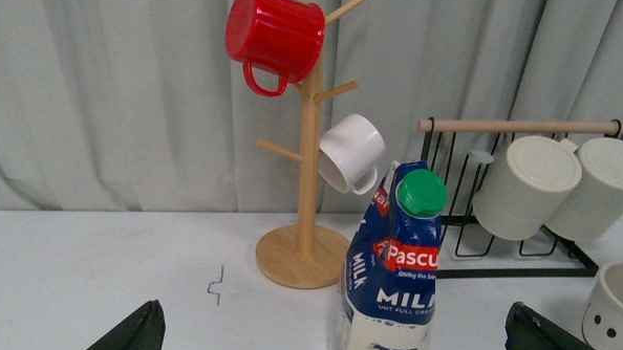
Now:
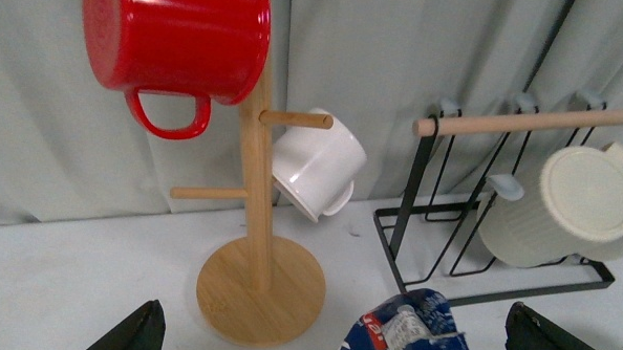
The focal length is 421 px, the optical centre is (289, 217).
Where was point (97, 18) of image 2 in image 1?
[235, 27]
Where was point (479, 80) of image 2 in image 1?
[468, 106]
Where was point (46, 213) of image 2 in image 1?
[149, 203]
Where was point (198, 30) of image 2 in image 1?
[287, 31]
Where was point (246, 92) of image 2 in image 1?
[307, 72]
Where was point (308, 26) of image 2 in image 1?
[347, 60]
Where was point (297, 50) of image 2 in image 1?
[339, 77]
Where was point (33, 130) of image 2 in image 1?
[161, 126]
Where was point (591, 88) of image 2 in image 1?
[556, 118]
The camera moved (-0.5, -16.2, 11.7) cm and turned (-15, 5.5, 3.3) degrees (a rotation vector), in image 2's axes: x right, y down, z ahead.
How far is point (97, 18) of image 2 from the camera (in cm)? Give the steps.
Match in image 1: (235, 27)
Lens distortion: small
With the camera's turn undone = (235, 27) rotated by (15, -5.5, -3.3) degrees = (163, -128)
Shift in y = -128 - 18 = -146 px
Pixels from centre = -128 - 217 = -345 px
Depth = (focal length × move down - pixels from centre × move ahead) / shift = (421 × (-16.2) - (-345) × 11.7) / (-146) = (-6820.2 - (-4036.5)) / (-146) = -2783.7 / (-146) = 19.1 cm
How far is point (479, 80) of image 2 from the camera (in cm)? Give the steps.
Match in image 1: (468, 106)
Lens distortion: small
With the camera's turn undone = (468, 106) rotated by (15, -5.5, -3.3) degrees = (429, -27)
Shift in y = -27 - 80 = -107 px
Pixels from centre = -27 - 217 = -244 px
Depth = (focal length × move down - pixels from centre × move ahead) / shift = (421 × (-16.2) - (-244) × 11.7) / (-107) = (-6820.2 - (-2854.8)) / (-107) = -3965.4 / (-107) = 37.1 cm
